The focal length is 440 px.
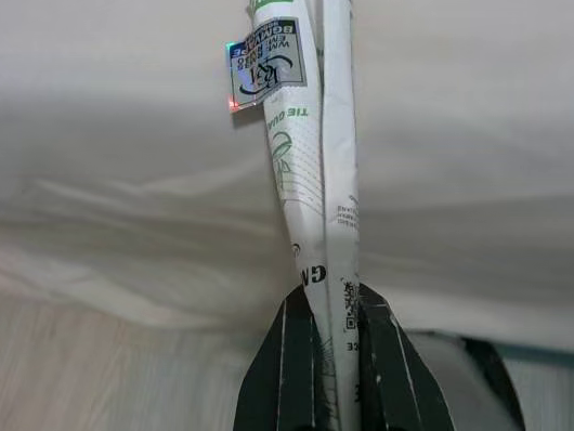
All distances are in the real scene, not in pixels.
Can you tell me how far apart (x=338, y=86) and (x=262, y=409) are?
3.07 inches

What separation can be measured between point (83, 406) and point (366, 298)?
57.0cm

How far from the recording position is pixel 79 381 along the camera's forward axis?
563 mm

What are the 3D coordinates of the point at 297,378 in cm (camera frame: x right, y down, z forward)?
(0.2, 2.7, 7.2)

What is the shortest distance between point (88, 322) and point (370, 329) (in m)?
0.59

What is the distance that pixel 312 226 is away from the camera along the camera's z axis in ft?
0.31

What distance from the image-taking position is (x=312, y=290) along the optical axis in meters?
0.09

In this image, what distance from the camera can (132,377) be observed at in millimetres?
552

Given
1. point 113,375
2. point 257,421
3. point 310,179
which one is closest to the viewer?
point 257,421

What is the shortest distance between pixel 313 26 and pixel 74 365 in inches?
23.32

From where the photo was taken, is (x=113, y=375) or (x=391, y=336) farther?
(x=113, y=375)

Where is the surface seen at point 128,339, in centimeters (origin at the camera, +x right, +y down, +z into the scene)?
(-20.4, 16.0, 57.1)

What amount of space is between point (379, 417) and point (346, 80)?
8.1 centimetres

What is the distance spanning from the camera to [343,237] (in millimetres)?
95

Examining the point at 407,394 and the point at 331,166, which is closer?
the point at 407,394

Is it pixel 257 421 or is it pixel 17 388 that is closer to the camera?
pixel 257 421

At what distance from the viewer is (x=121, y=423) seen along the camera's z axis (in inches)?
20.88

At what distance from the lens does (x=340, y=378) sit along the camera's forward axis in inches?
3.25

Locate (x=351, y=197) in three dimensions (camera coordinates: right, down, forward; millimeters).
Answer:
(15, -4, 102)

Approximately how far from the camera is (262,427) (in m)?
0.07

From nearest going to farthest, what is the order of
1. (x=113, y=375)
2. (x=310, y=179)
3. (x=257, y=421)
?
(x=257, y=421) → (x=310, y=179) → (x=113, y=375)

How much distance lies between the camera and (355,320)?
0.09 metres

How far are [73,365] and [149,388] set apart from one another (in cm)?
11.3
